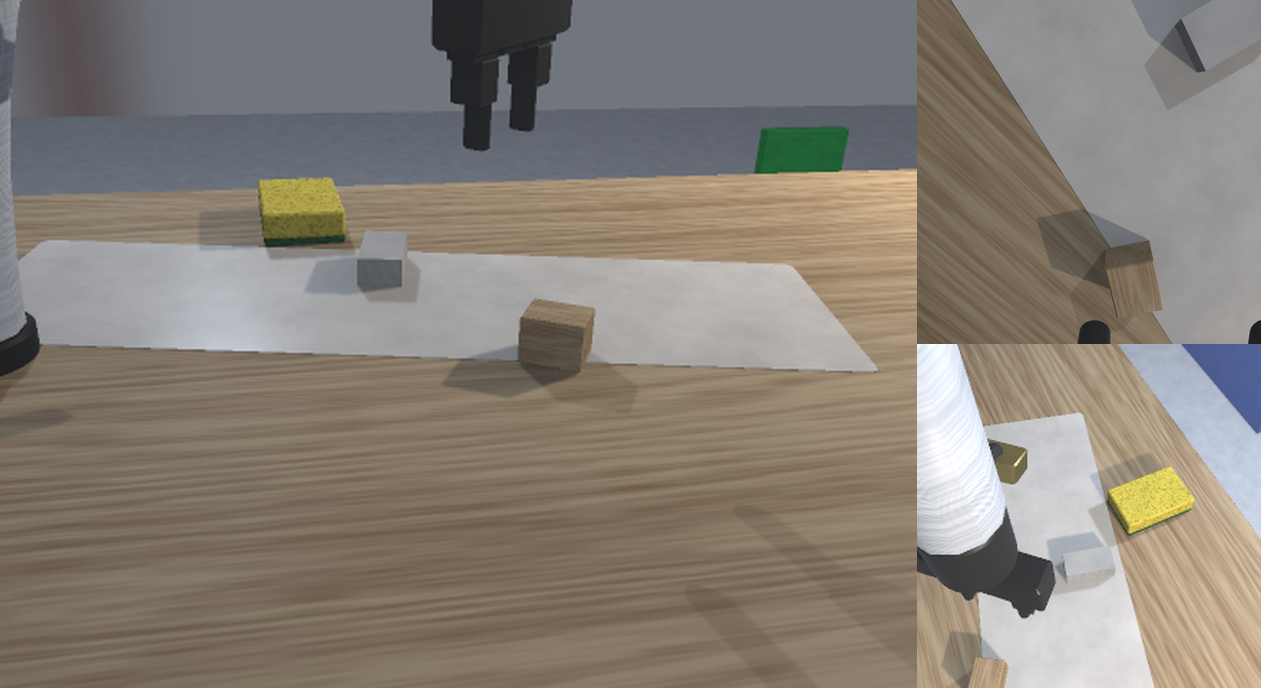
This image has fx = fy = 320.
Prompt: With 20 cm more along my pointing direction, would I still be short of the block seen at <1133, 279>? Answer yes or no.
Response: No

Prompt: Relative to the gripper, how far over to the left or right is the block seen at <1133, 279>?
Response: Measured sideways from the fingers, the position of the block seen at <1133, 279> is 1.3 cm to the left.

